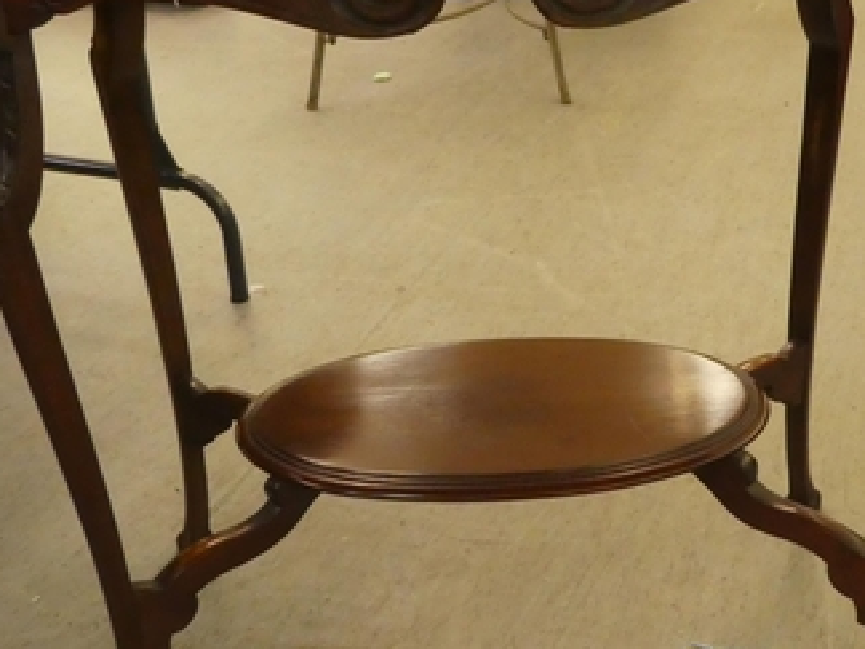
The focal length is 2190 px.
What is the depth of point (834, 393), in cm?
235.4
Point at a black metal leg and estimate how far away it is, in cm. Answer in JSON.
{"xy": [78, 166], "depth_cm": 273.4}
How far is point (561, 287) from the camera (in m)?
2.682
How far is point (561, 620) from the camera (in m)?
1.973
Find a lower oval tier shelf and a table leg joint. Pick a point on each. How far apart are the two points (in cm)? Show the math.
Lower oval tier shelf: at (500, 417), depth ≈ 181.0 cm
Table leg joint: at (804, 532), depth ≈ 176.5 cm
Difference across the image ≈ 26.2 cm
Depth difference = 181.0 - 176.5 = 4.5 cm
Distance = √(difference across the image² + depth difference²) = √(26.2² + 4.5²) = 26.6 cm
